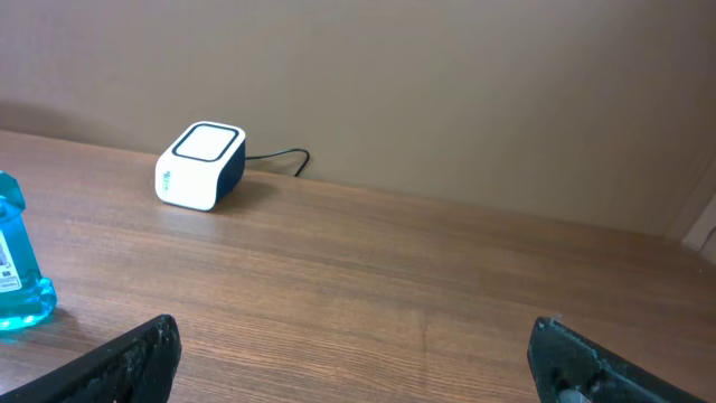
How far apart are the jaw tips and the blue bottle? Round it. -> 13 inches
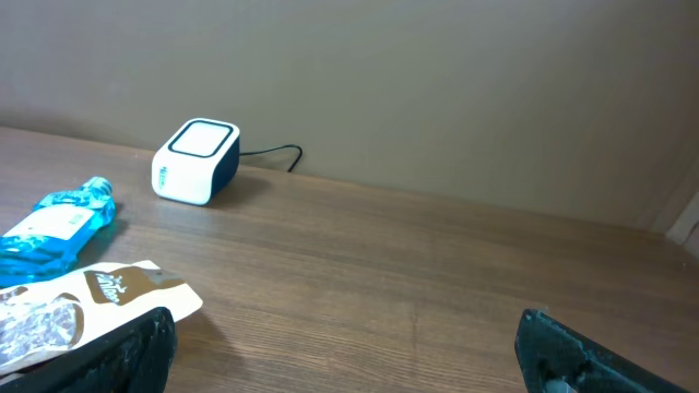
How far apart are the jaw tips and the bottle? Round it. -> 14 inches
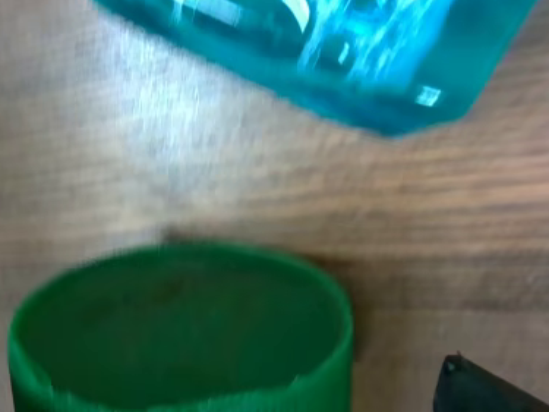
How far apart are the jaw tips and the bottle? Round it. -> 3 inches
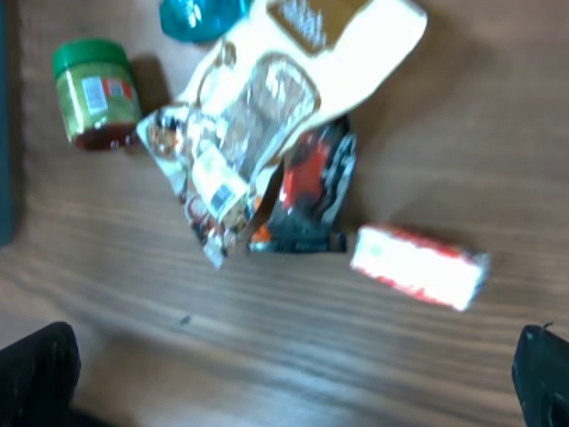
How far apart are the jaw tips and the red-and-white packet? Round it. -> 7 inches
